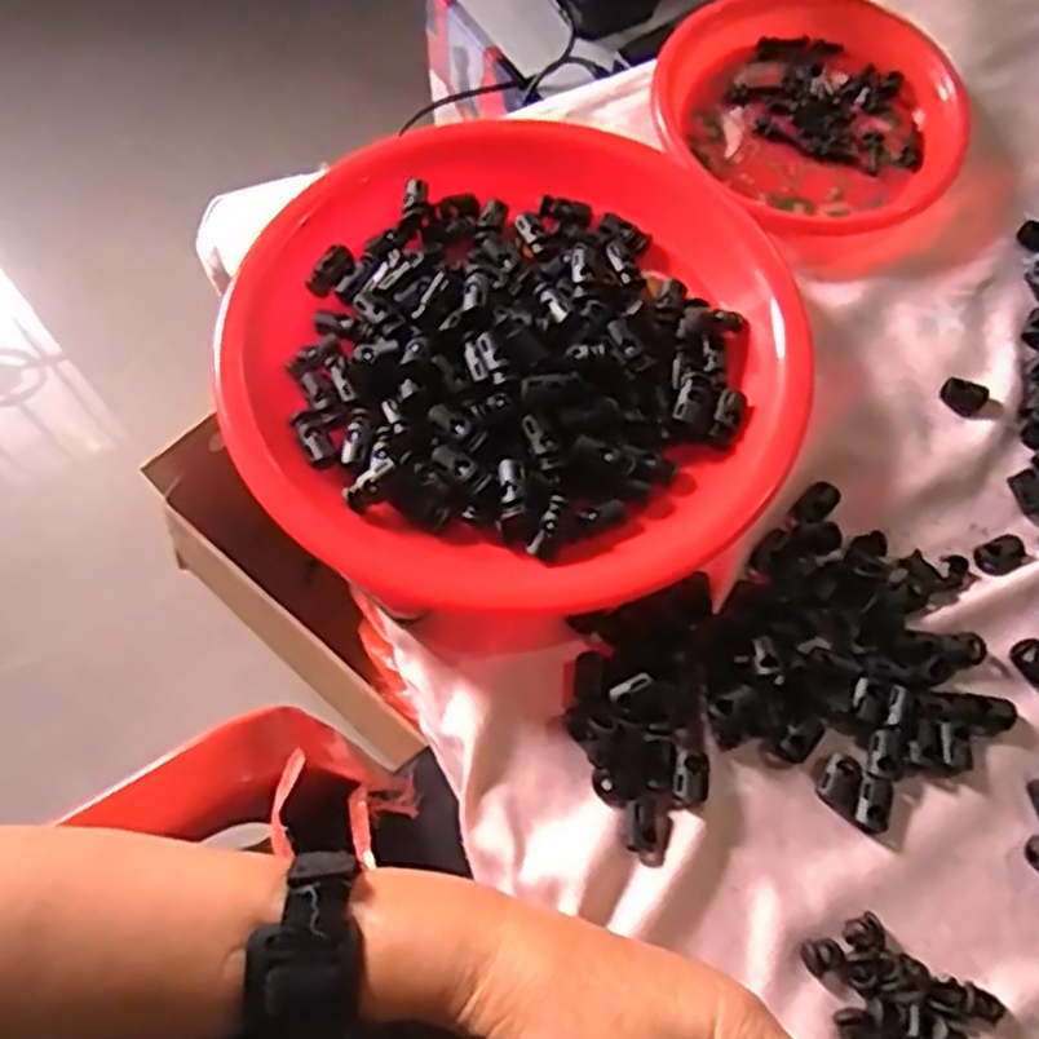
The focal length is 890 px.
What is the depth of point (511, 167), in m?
0.387
